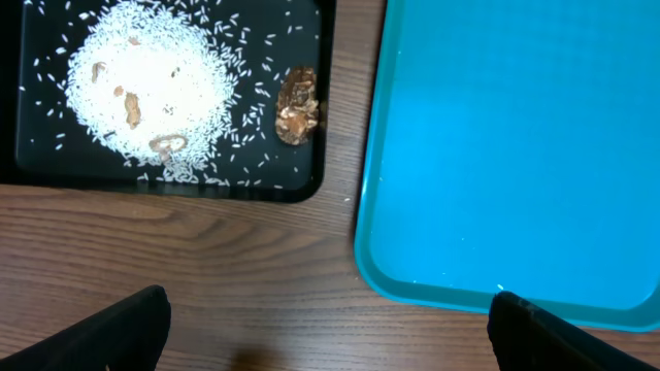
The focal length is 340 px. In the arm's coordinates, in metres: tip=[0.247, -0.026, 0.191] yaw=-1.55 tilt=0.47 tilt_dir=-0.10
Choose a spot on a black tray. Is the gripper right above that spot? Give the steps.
Black tray: pixel (84, 166)
Where the gripper would land: (315, 226)
Offset right in the image ≈ -0.194 m
Offset up in the image ≈ 0.050 m
Image right, in the arm's axes = (cos(yaw), sin(yaw)) = (cos(-1.55), sin(-1.55)) = (0.021, -1.000)
Image up, in the arm's axes = (-sin(yaw), cos(yaw)) = (1.000, 0.021)
Move = offset right * image right + offset up * image up = -0.194 * (0.021, -1.000) + 0.050 * (1.000, 0.021) = (0.046, 0.195) m
Goal = tip + move = (0.247, -0.026) + (0.046, 0.195) = (0.293, 0.169) m
Length of the move = sqrt(0.046^2 + 0.195^2) = 0.200 m
Lined up (within 0.02 m)? 0.200 >= 0.02, so no
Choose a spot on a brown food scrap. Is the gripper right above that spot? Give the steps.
Brown food scrap: pixel (296, 123)
Where the gripper would land: (315, 226)
Offset right in the image ≈ -0.017 m
Offset up in the image ≈ 0.085 m
Image right, in the arm's axes = (cos(yaw), sin(yaw)) = (cos(-1.55), sin(-1.55)) = (0.021, -1.000)
Image up, in the arm's axes = (-sin(yaw), cos(yaw)) = (1.000, 0.021)
Move = offset right * image right + offset up * image up = -0.017 * (0.021, -1.000) + 0.085 * (1.000, 0.021) = (0.085, 0.019) m
Goal = tip + move = (0.247, -0.026) + (0.085, 0.019) = (0.332, -0.007) m
Length of the move = sqrt(0.085^2 + 0.019^2) = 0.087 m
Lined up (within 0.02 m)? 0.087 >= 0.02, so no
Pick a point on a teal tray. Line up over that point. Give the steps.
Teal tray: pixel (509, 202)
Where the gripper would land: (315, 226)
Offset right in the image ≈ 0.174 m
Offset up in the image ≈ 0.022 m
Image right, in the arm's axes = (cos(yaw), sin(yaw)) = (cos(-1.55), sin(-1.55)) = (0.021, -1.000)
Image up, in the arm's axes = (-sin(yaw), cos(yaw)) = (1.000, 0.021)
Move = offset right * image right + offset up * image up = 0.174 * (0.021, -1.000) + 0.022 * (1.000, 0.021) = (0.026, -0.174) m
Goal = tip + move = (0.247, -0.026) + (0.026, -0.174) = (0.273, -0.200) m
Length of the move = sqrt(0.026^2 + (-0.174)^2) = 0.176 m
Lined up already (within 0.02 m)? 0.176 >= 0.02, so no
